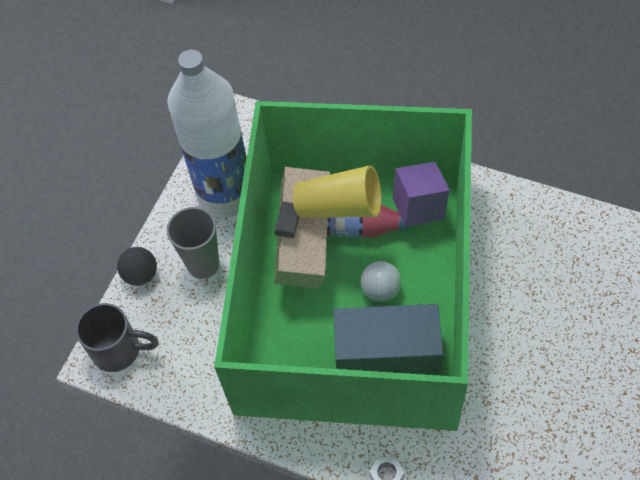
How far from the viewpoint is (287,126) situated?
4.442 feet

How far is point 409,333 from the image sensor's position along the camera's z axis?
1.229 meters

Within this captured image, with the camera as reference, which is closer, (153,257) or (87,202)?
(153,257)

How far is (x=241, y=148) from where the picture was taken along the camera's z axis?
52.29 inches

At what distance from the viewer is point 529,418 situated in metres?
1.247

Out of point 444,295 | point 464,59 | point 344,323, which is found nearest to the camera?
point 344,323

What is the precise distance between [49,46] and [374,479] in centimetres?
165.7

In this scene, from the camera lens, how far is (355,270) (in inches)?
53.87

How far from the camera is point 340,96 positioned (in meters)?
2.296

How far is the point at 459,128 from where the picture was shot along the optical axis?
132.1 cm

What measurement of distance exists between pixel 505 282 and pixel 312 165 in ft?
1.108

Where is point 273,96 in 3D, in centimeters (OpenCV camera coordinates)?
(-11.4, -35.1, 230.8)

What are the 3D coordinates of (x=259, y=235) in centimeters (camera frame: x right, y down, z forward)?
(-8.8, -0.7, 136.9)

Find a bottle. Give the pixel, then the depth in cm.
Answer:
(208, 135), 125.0 cm

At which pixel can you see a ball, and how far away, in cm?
(380,281), 129.7 cm

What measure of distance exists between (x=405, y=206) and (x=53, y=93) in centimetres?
132.8

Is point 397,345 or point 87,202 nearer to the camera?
point 397,345

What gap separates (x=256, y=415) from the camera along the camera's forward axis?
1.263 meters

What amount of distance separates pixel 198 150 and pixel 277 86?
1.076 m
